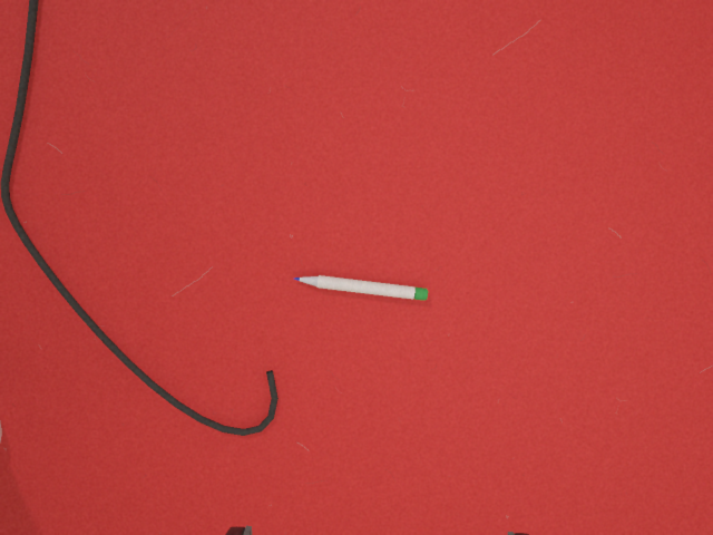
* **the surface at (666, 182) → the pen at (365, 287) length:** 9 inches
* **the surface at (55, 323) depth:** 16 inches
* **range to the surface at (458, 178):** 16 inches
* **range to the surface at (330, 505):** 18 inches
* **the surface at (271, 86) depth (from camera):** 15 inches
* **depth at the pen at (365, 287):** 16 inches
